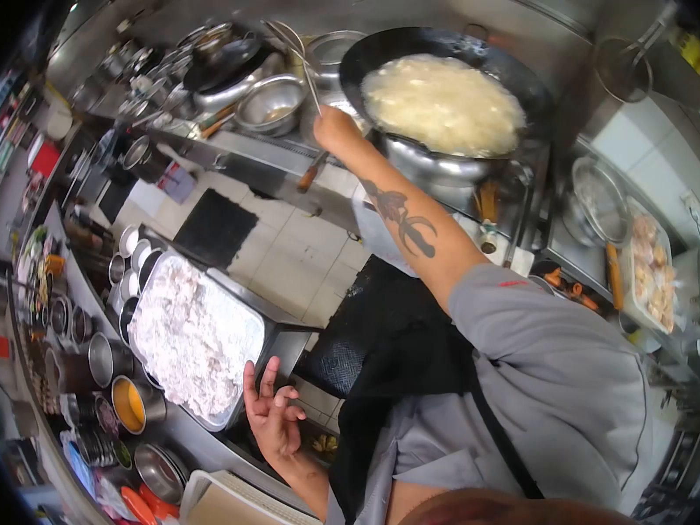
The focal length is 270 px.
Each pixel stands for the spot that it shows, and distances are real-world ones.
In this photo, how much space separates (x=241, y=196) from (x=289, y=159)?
95.1cm

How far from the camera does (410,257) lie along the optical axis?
0.366 m

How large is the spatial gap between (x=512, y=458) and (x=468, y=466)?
3.3cm

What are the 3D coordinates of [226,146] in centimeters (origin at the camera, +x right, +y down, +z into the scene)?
(-50.4, -46.7, 93.3)

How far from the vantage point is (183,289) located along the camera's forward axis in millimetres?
637

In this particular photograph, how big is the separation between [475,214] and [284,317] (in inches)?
46.50

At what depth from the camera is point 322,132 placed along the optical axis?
388 millimetres

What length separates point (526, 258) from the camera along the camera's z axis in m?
0.676

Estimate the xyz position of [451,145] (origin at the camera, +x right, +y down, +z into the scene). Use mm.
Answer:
(269, -317, 640)

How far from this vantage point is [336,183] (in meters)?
0.839

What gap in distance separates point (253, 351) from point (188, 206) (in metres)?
1.765

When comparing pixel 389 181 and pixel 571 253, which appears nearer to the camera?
pixel 389 181

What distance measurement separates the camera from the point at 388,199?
36.2 centimetres

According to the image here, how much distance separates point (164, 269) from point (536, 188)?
125.4cm

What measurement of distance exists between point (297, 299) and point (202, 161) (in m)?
1.179

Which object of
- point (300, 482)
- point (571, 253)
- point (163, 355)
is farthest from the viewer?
point (571, 253)

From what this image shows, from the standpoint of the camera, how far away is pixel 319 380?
136.5 centimetres

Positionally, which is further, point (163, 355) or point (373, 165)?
point (163, 355)

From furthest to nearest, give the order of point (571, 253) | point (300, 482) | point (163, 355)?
1. point (571, 253)
2. point (163, 355)
3. point (300, 482)

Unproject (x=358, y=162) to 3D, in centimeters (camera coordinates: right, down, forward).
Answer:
(1.1, -14.4, 36.8)

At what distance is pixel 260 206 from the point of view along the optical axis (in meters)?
1.699

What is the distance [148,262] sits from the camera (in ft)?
2.213
